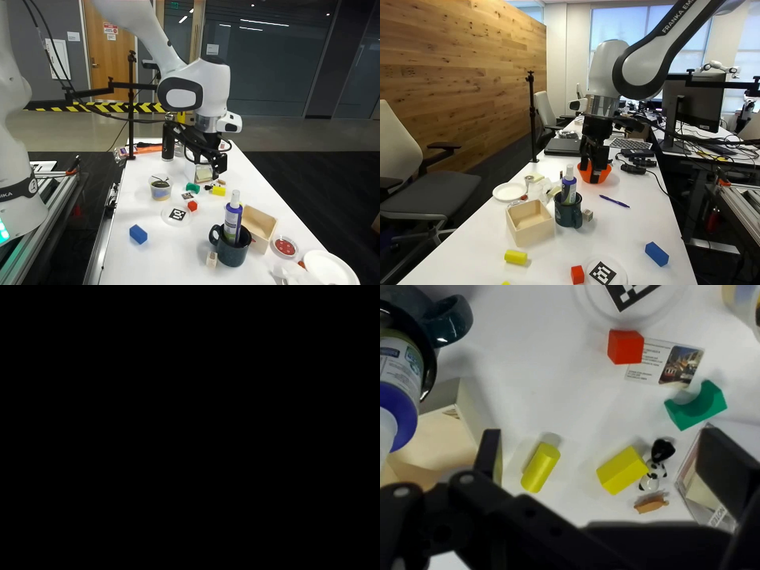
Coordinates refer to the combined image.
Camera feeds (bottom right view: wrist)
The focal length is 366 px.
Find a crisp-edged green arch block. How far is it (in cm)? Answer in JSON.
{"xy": [699, 405], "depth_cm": 44.7}
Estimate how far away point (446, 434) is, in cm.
44.9
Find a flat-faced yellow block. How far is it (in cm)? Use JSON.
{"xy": [622, 470], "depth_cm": 47.3}
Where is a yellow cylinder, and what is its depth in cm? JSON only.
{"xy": [541, 467], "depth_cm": 46.2}
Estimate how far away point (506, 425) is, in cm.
45.6
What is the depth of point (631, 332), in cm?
40.2
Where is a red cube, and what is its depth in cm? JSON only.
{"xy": [626, 347], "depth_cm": 38.6}
